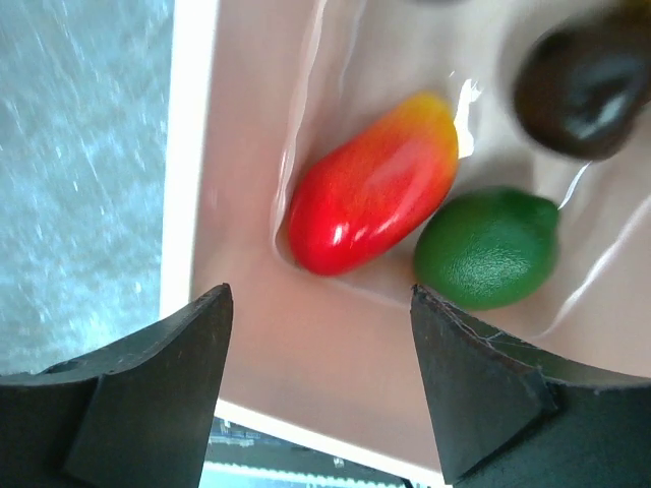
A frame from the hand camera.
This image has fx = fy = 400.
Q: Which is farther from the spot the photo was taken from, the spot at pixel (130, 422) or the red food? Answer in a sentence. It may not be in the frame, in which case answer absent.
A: I think the red food.
